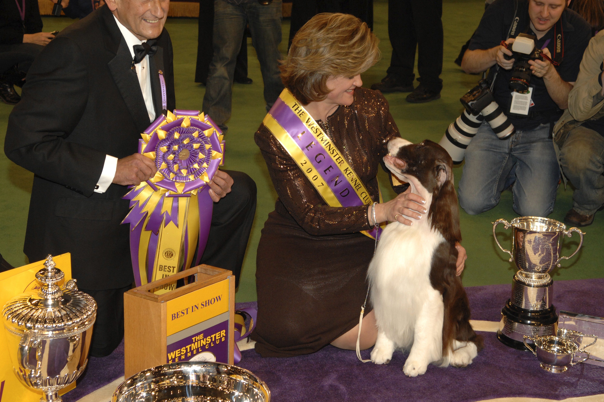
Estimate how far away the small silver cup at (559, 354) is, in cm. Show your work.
Endpoints: (531, 352), (587, 352)
Physical size ~ 22.6 cm
Size in pixels = 587 - 531 = 56 px
Focal length ~ 640 px
Distance = focal length * physical size / size in pixels = 640 * 22.6 / 56 = 258.3 cm
